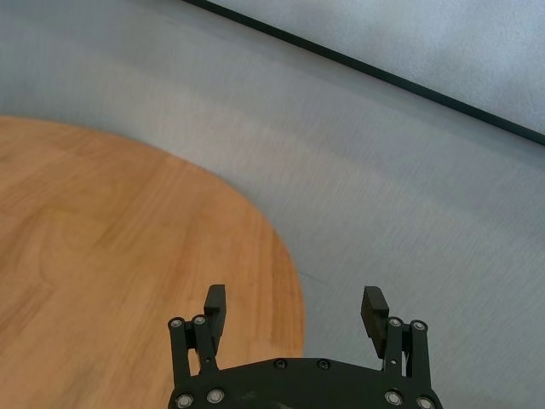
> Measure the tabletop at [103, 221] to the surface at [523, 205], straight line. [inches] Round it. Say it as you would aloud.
twenty-two inches
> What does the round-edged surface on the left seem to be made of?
It seems to be made of wood.
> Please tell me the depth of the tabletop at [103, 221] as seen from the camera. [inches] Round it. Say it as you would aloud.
fifteen inches
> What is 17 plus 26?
It's 43.
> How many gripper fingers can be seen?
Two gripper fingers can be seen.
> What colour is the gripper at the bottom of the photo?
The gripper is black.
